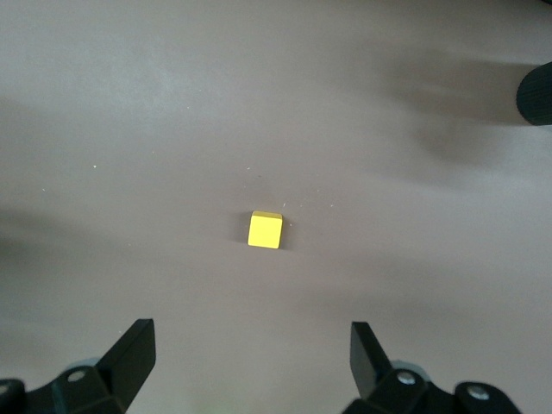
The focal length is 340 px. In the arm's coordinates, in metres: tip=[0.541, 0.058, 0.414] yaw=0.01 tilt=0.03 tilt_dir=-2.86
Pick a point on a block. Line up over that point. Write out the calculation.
Block: at (265, 228)
Going straight down, the gripper lands at: (275, 215)
Offset right in the picture ~ -0.016 m
Offset up in the picture ~ -0.019 m
Picture right, in the arm's axes = (cos(yaw), sin(yaw)) = (cos(0.01), sin(0.01)) = (1.000, 0.010)
Picture up, in the arm's axes = (-sin(yaw), cos(yaw)) = (-0.010, 1.000)
Move = offset right * picture right + offset up * picture up = -0.016 * (1.000, 0.010) + (-0.019) * (-0.010, 1.000) = (-0.016, -0.019) m
Goal = tip + move = (0.541, 0.058) + (-0.016, -0.019) = (0.525, 0.039) m
Length of the move = sqrt((-0.016)**2 + (-0.019)**2) = 0.025 m
Already lined up (within 0.02 m)? 0.025 >= 0.02, so no
